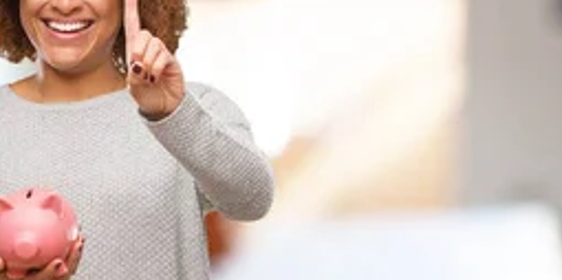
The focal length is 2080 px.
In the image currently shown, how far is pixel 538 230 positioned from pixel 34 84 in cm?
759

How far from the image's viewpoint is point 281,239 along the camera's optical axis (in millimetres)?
9140

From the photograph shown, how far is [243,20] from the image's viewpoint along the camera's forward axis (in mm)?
704

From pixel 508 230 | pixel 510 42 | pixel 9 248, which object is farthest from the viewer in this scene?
pixel 510 42

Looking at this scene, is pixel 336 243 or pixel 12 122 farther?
pixel 336 243

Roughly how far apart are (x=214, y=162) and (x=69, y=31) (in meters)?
0.03

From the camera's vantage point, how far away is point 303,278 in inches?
354

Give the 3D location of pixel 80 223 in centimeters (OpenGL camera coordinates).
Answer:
(-3, -1, -30)

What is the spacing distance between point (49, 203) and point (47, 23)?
0.11 feet

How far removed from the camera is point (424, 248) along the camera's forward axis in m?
8.20

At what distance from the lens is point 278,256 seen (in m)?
9.21

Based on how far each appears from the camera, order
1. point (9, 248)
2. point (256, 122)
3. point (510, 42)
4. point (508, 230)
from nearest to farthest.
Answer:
point (9, 248), point (256, 122), point (508, 230), point (510, 42)

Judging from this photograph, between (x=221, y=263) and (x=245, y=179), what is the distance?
1200 cm

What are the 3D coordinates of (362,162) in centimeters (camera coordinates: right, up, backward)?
(58, -16, -1473)

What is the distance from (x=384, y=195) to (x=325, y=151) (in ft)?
2.10

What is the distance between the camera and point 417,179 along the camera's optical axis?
14953 millimetres

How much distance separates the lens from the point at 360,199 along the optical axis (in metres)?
14.5

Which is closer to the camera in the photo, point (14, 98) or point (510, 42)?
point (14, 98)

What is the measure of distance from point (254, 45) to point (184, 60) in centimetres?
33

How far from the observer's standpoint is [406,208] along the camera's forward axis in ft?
49.7

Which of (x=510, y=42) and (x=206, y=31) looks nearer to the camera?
(x=206, y=31)

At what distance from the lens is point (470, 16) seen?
14164 mm

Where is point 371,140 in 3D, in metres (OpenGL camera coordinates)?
(0.64, 0.00, -14.81)
